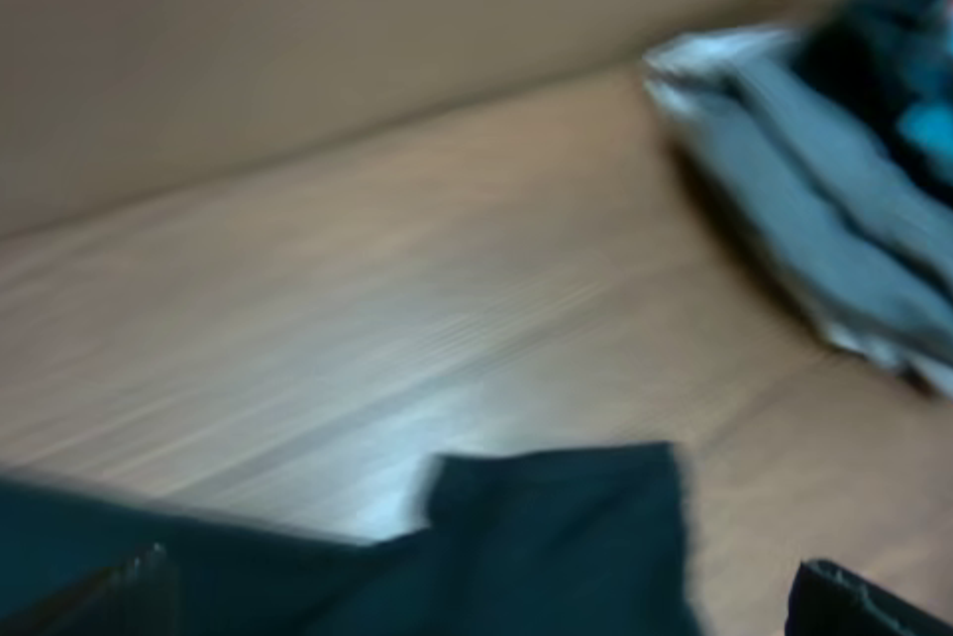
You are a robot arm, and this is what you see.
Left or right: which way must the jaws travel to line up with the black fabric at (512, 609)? right
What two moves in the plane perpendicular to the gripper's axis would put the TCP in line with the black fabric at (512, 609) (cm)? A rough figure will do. 1 right, 19 down
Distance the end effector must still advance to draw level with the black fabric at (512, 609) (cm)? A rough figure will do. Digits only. 17
